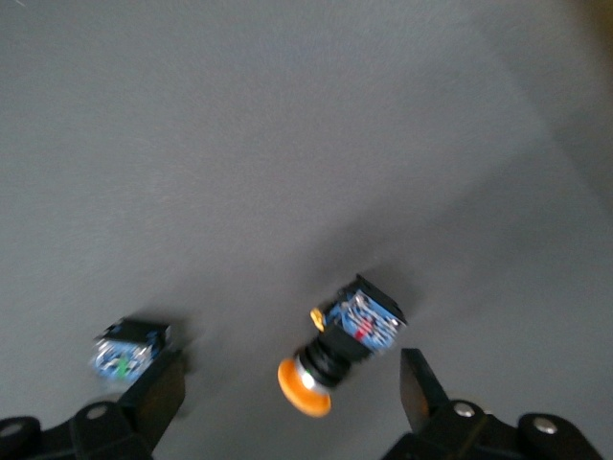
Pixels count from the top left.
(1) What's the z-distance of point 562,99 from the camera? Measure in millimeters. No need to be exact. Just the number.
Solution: 198
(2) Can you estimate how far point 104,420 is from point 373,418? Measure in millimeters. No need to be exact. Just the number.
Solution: 197
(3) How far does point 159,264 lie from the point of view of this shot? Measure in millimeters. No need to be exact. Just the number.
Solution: 231
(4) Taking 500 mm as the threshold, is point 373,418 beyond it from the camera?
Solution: No.
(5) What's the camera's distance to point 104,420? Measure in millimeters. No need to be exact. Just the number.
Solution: 103
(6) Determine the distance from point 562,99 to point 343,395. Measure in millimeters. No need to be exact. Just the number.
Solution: 221
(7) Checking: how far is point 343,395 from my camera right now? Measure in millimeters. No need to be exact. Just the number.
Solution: 250
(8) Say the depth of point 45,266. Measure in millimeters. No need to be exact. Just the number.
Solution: 235
